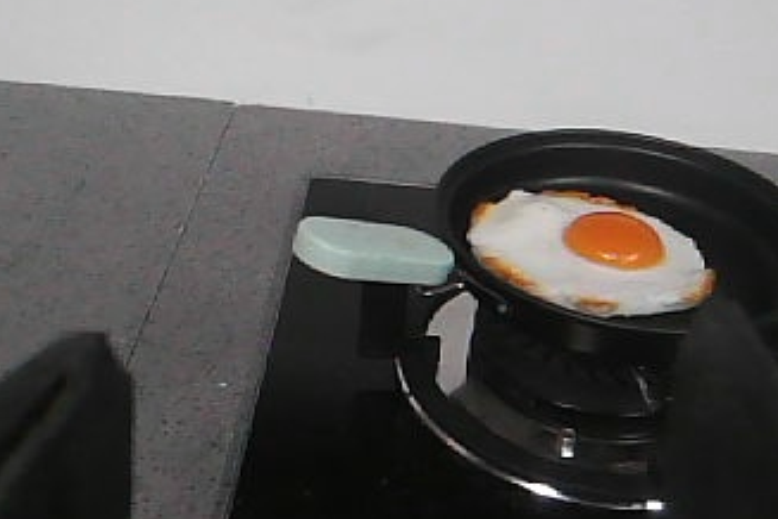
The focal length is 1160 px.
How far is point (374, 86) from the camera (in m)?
0.772
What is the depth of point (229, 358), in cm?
53.2
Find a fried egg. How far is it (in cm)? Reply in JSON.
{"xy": [584, 251], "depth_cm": 49.3}
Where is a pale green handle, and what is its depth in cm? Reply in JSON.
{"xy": [341, 246], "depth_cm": 40.1}
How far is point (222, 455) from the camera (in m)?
0.475
